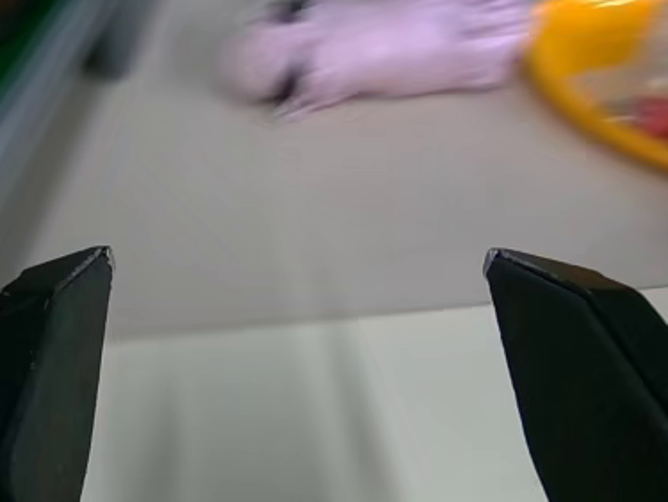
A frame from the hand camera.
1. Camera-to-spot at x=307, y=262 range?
0.304 m
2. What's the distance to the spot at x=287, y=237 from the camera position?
0.313 m
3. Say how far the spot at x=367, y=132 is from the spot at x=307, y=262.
0.102 m
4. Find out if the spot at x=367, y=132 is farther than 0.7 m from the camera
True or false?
false
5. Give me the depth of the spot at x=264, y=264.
0.299 m
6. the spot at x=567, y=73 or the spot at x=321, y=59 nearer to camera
the spot at x=321, y=59
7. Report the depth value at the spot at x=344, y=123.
0.376 m
